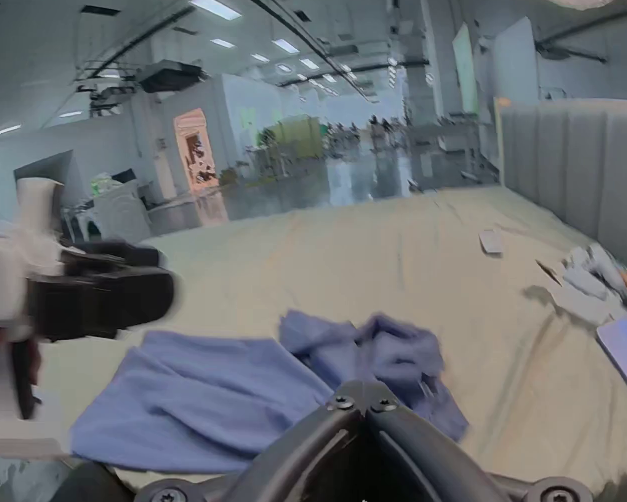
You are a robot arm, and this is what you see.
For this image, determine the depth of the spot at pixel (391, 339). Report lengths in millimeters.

395 mm

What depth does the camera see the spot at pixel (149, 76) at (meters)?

5.465 m

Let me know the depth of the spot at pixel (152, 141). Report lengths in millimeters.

6966 mm

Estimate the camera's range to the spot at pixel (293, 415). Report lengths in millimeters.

293 mm

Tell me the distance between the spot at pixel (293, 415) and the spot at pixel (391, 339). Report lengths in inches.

7.2 in

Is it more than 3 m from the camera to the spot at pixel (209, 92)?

yes

